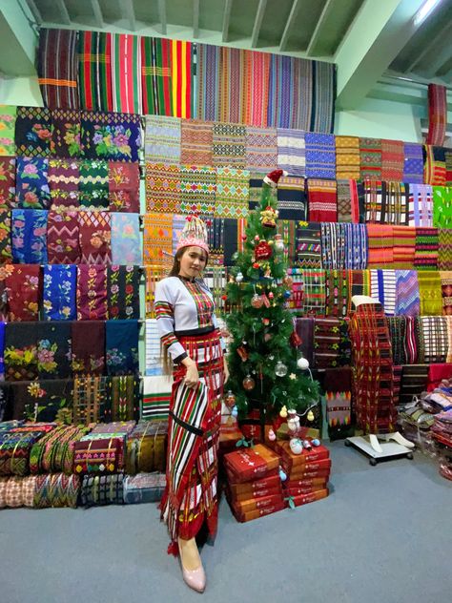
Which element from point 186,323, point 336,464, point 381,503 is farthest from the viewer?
point 336,464

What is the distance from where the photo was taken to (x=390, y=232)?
9.86 feet

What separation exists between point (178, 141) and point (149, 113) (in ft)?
1.28

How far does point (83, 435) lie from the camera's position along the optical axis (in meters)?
2.10

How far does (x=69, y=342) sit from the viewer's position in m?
2.48

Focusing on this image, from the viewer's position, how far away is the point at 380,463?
93.8 inches

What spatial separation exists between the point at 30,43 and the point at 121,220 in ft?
5.54

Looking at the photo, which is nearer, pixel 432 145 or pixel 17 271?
pixel 17 271

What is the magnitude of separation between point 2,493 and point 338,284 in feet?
9.93

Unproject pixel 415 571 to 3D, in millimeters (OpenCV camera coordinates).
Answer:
(922, 1312, 1436)

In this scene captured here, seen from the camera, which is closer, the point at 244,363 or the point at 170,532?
the point at 170,532

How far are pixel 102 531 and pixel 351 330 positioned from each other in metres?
2.28

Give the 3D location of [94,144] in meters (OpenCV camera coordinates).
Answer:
(-1.16, -1.39, 2.62)

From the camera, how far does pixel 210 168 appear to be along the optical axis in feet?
9.05

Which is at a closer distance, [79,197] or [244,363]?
[244,363]

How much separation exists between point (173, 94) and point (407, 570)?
3754mm

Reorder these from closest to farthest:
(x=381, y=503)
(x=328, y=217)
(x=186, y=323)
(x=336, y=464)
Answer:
(x=186, y=323) → (x=381, y=503) → (x=336, y=464) → (x=328, y=217)

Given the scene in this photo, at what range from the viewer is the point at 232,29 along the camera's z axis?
9.34ft

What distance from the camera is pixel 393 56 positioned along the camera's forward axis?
2549mm

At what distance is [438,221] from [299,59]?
2.18m

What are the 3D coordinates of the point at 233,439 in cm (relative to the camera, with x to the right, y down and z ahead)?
(5, 98, 210)

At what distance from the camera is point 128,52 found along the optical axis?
2.65 meters

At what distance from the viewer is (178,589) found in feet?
4.39
